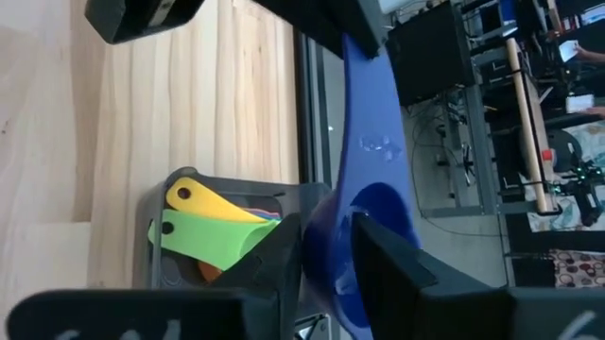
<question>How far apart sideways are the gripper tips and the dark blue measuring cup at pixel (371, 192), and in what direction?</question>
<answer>0.6 inches right</answer>
